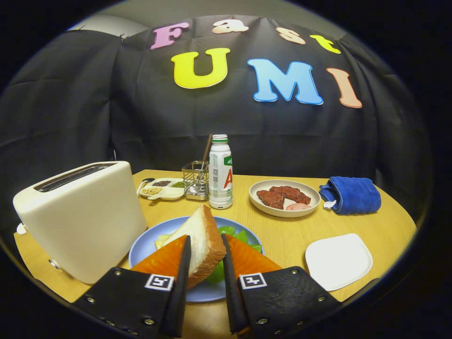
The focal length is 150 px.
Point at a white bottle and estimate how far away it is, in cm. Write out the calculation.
Pixel: (220, 156)
Edge pixels: (208, 171), (231, 171)
Span in the image = 231 − 208 = 23 px
Actual span ≈ 5.5 cm
Distance from the camera = focal length × actual span ÷ span in the image = 150 × 5.5 ÷ 23 = 35.9 cm
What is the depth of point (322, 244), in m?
0.175
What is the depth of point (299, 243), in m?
0.213
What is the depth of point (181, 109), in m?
0.652
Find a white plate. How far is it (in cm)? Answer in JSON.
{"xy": [266, 184], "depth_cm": 47.2}
